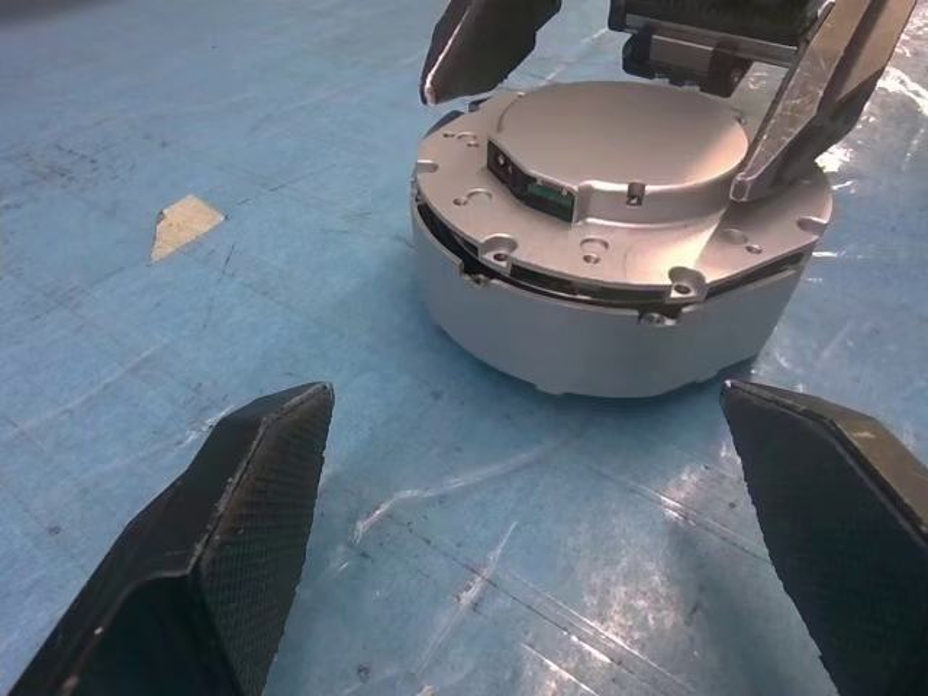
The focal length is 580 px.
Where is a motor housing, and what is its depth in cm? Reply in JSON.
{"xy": [609, 312], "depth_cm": 10.4}
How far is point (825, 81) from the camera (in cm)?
10.8
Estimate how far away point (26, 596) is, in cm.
10.7
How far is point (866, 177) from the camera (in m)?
0.20
